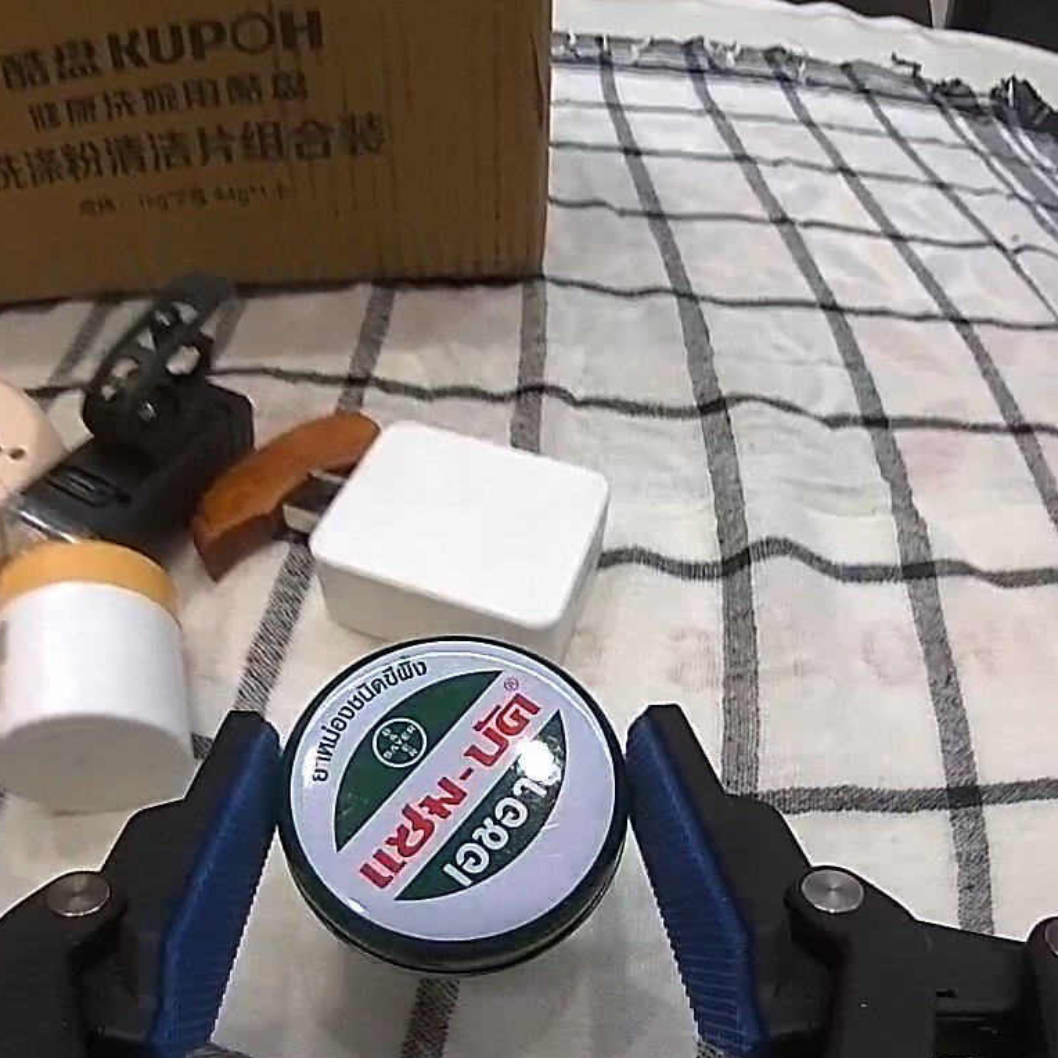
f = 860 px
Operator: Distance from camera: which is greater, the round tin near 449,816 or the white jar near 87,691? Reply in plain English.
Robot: Between the round tin near 449,816 and the white jar near 87,691, the one lying at greater depth is the white jar.
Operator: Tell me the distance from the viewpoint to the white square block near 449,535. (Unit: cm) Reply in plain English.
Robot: Seen from the camera, the white square block near 449,535 lies at a depth of 17.3 cm.
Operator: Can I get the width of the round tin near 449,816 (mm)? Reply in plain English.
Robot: Edge to edge, the round tin near 449,816 spans 45 mm.
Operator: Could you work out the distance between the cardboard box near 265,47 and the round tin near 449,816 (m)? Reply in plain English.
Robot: The actual distance between the cardboard box near 265,47 and the round tin near 449,816 is close to 0.204 m.
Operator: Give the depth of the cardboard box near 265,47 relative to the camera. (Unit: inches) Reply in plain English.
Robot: The cardboard box near 265,47 lies at roughly 8.2 in from the camera.
